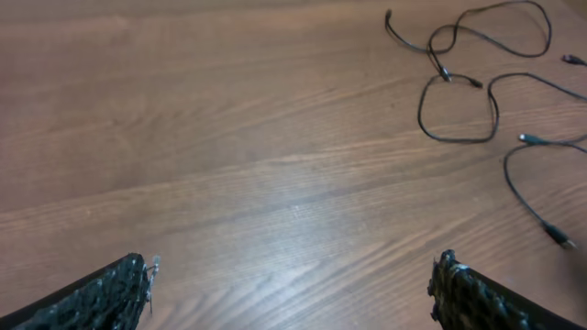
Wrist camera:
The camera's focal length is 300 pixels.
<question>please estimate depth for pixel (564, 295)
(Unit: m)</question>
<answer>0.411m</answer>
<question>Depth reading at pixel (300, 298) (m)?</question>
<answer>0.366m</answer>
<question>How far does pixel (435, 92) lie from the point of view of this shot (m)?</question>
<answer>0.575m</answer>
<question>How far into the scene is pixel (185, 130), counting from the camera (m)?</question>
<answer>0.461m</answer>
